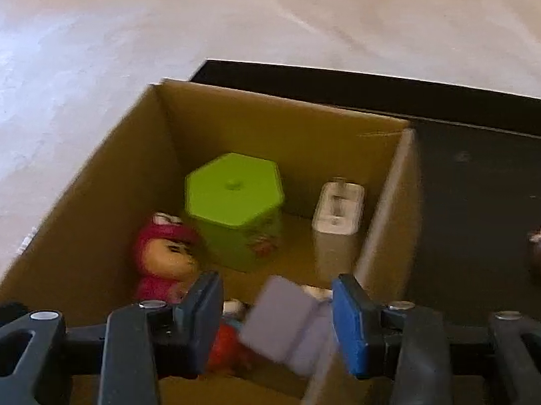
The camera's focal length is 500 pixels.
How far from the black tray at x=509, y=164 is the green hexagonal container at x=235, y=197? I need it in inches. No need to be exact. Answer in a sentence.
Answer:
In the real scene, the green hexagonal container at x=235, y=197 and the black tray at x=509, y=164 are separated by 7 inches, point to point.
For a 1.1 inches opening, is the green hexagonal container narrow enough? Answer yes or no.
Answer:
No.
What distance separates the black tray at x=509, y=164 from the camera? I need it in inches. No need to be exact. Answer in a sentence.
Answer:
The depth of the black tray at x=509, y=164 is 11 inches.
